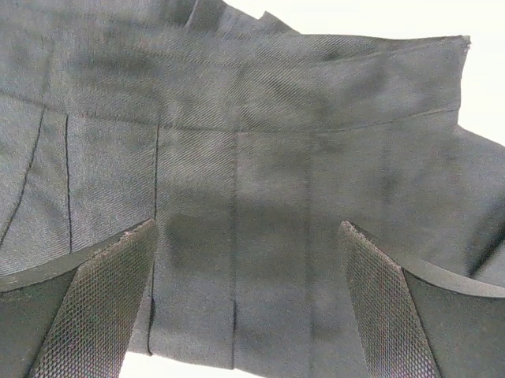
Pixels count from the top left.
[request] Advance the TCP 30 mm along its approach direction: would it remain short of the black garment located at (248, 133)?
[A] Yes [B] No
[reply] A
